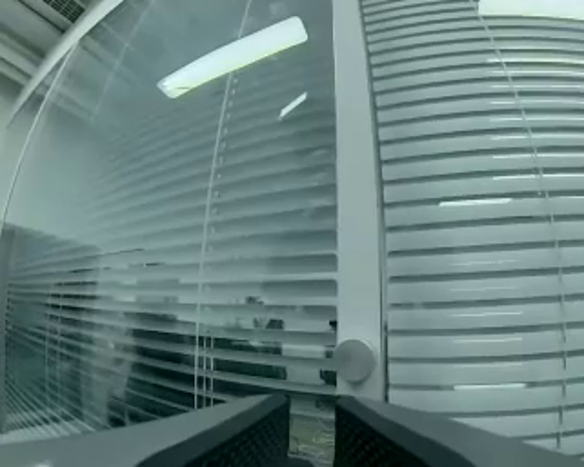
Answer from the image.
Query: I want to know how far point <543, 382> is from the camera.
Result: 125 mm
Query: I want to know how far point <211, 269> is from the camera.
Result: 279 mm
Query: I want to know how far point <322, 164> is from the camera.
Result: 256 mm
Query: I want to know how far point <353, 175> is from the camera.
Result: 209 mm
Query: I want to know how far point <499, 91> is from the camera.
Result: 198 mm
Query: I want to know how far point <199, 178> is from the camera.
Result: 324 mm
